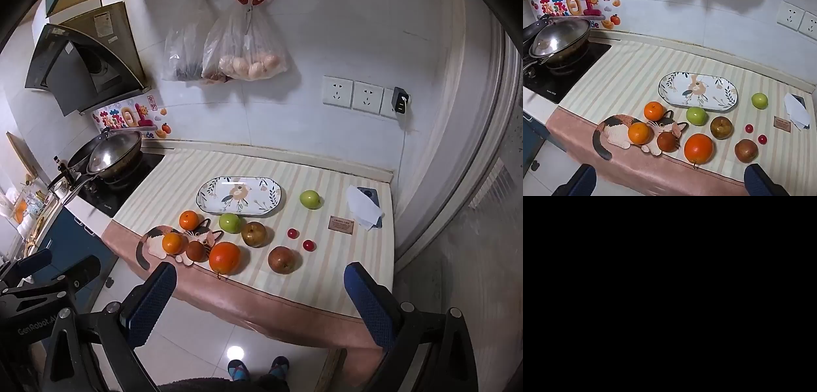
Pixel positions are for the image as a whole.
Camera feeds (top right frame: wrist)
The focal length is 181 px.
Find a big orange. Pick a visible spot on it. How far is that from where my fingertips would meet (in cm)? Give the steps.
Where the fingertips would meet: pixel (668, 158), depth ≈ 13.1 cm
Big orange: pixel (698, 148), depth ≈ 44.8 cm
Forward = object depth - fingertip depth = 44.8 - 13.1 = 31.7 cm
Right of the fingertips ≈ 7.4 cm
Down from the fingertips ≈ 5.9 cm
Straight-line distance = √(forward² + right² + down²) = √(31.7² + 7.4² + 5.9²) = 33.1 cm
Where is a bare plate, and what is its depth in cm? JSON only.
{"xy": [698, 90], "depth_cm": 63.3}
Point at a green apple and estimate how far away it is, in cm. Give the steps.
Location: (697, 115)
Opposite edges: (686, 112), (707, 119)
Size in pixels = √((707 - 686)² + (119 - 112)²) = 22 px
True size ≈ 6.8 cm
Depth = focal length · true size / size in pixels = 181 · 6.8 / 22 = 55.9 cm
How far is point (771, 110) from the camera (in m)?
0.586
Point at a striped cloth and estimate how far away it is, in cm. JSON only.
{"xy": [621, 77], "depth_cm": 69.3}
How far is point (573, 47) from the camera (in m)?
0.629
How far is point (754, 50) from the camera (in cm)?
64.3
